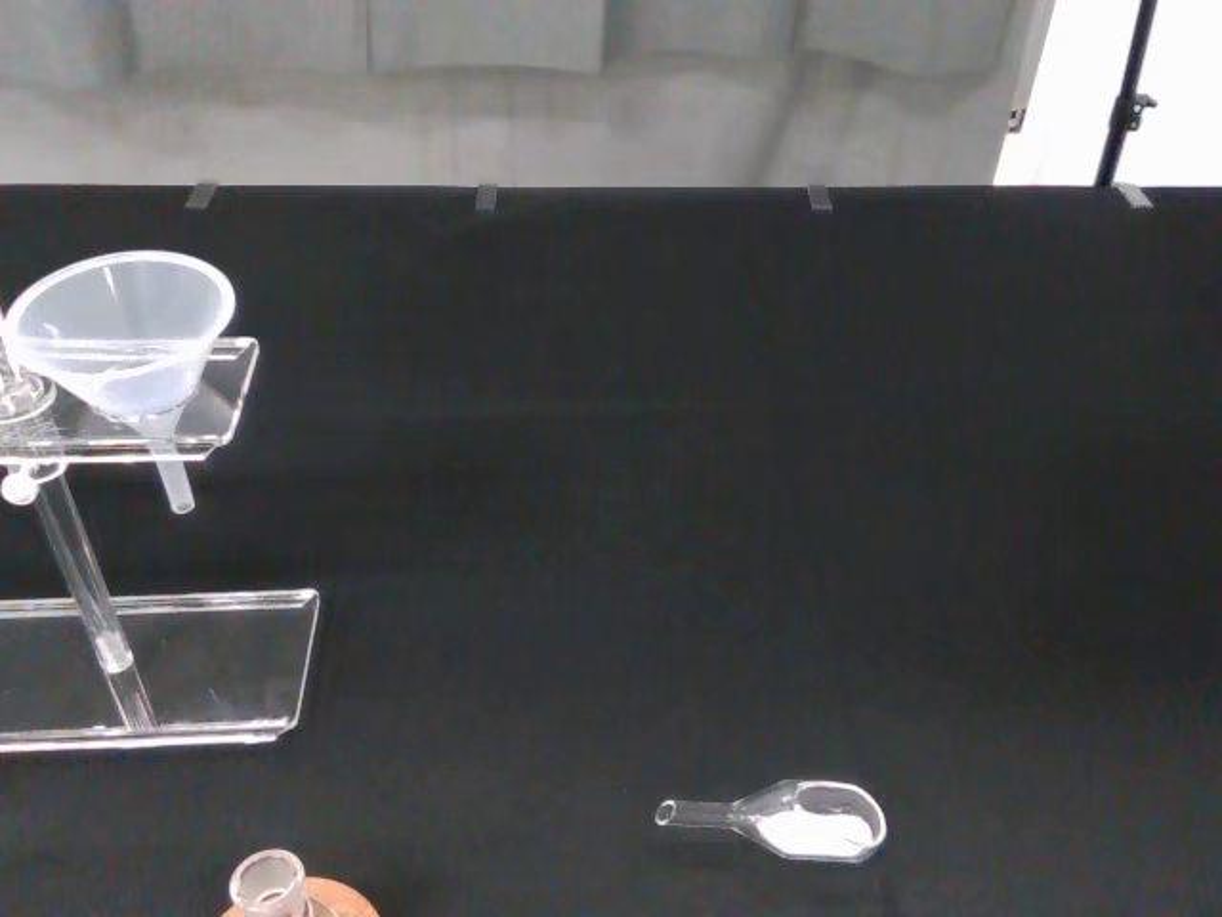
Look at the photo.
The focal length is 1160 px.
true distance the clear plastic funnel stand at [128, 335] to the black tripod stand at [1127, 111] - 1.156 m
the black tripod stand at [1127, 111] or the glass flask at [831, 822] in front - the glass flask
